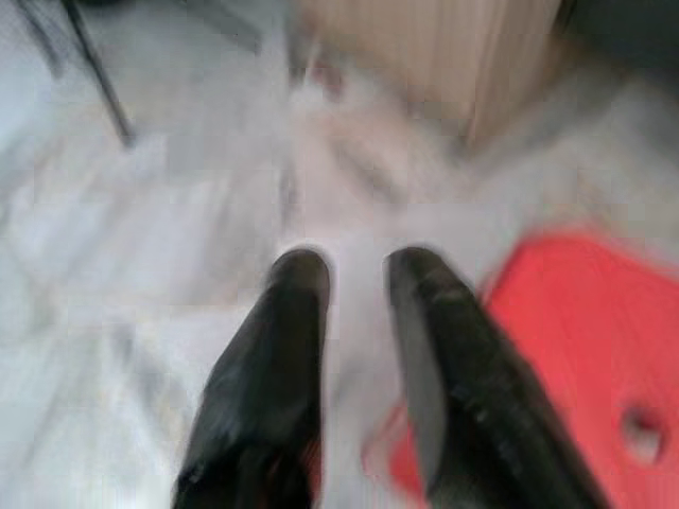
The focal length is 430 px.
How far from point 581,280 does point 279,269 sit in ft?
1.116

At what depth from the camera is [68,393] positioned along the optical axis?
83.9cm

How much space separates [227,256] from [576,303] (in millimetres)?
709

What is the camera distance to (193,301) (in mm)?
874

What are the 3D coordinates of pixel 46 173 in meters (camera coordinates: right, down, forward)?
(-0.745, -0.201, 1.074)

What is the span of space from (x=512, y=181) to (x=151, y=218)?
0.801 m

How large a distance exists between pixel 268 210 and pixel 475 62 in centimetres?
50.1

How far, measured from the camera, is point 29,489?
2.547 feet

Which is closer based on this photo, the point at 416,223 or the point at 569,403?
the point at 569,403

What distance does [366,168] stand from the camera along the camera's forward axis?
94.5cm

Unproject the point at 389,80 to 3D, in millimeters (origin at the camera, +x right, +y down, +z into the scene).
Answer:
(113, -385, 946)

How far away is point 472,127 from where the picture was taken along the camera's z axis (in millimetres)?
837

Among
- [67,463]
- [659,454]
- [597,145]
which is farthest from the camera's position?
[597,145]

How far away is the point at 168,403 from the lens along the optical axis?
0.797 m

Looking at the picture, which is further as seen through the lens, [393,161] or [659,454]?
[393,161]

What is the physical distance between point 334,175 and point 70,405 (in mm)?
708

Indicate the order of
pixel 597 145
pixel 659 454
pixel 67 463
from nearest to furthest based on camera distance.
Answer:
1. pixel 659 454
2. pixel 67 463
3. pixel 597 145

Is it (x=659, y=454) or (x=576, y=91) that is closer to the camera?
(x=659, y=454)

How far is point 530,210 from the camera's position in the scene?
862 mm

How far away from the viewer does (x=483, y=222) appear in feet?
2.828

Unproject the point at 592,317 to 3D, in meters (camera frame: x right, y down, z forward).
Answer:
(0.200, 0.052, 0.335)

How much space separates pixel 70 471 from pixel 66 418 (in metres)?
0.097

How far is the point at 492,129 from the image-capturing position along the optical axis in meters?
0.888
